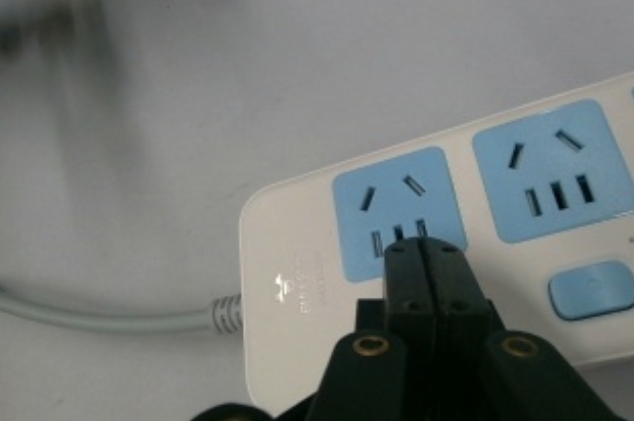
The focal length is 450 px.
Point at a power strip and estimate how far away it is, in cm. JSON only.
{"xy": [616, 197], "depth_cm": 10.8}
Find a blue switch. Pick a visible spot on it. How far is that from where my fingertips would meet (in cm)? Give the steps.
Where the fingertips would meet: pixel (408, 266), depth ≈ 11.2 cm
Blue switch: pixel (596, 289), depth ≈ 10.2 cm
Forward = object depth − fingertip depth = 10.2 − 11.2 = -1.0 cm
Right of the fingertips ≈ 4.2 cm
Down from the fingertips ≈ 0.5 cm
Distance = √(forward² + right² + down²) = √((-1.0)² + 4.2² + 0.5²) = 4.3 cm
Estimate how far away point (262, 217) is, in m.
0.138
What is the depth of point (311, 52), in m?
0.195
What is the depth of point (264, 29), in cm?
20.9
